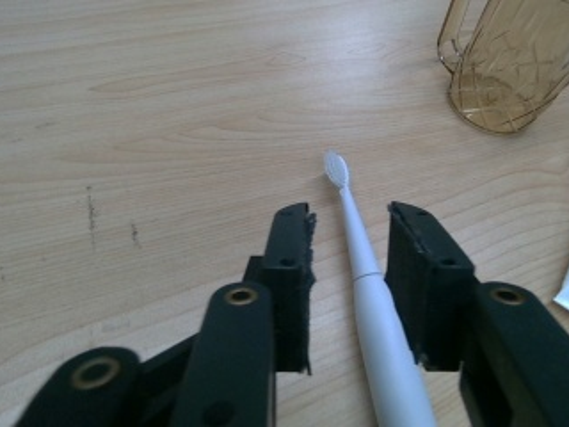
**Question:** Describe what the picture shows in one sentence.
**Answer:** A black two-fingered gripper is positioned over a white toothbrush lying on a light wooden surface, with a transparent amber cup at the upper right.

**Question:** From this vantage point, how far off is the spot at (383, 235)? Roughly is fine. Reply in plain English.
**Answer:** The spot at (383, 235) appears at a camera distance of 0.23 m.

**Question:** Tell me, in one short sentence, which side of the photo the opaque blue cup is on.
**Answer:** The cup is transparent amber rather than opaque blue, and it is on the right side.

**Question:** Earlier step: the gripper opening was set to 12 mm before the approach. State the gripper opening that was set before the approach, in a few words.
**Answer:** 12 mm

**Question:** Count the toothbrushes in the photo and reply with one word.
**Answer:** One

